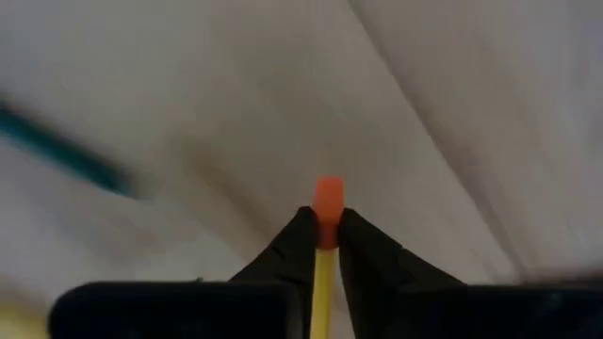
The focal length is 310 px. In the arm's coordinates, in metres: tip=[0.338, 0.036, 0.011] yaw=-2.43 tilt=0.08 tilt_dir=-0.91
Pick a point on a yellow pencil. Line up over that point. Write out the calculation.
Yellow pencil: at (323, 273)
Spot straight below the gripper: (327, 202)
Error right in the picture ≈ -0.003 m
Error up in the picture ≈ -0.012 m
Picture right, in the arm's axes = (cos(yaw), sin(yaw)) = (cos(-2.43), sin(-2.43)) = (-0.757, -0.653)
Picture up, in the arm's axes = (-sin(yaw), cos(yaw)) = (0.653, -0.757)
Move = error right * picture right + error up * picture up = -0.003 * (-0.757, -0.653) + (-0.012) * (0.653, -0.757) = (-0.006, 0.011) m
Goal = tip + move = (0.338, 0.036) + (-0.006, 0.011) = (0.332, 0.047) m
Length of the move = sqrt((-0.006)^2 + 0.011^2) = 0.013 m
Lined up before moving (within 0.02 m)? 0.013 < 0.02, so yes
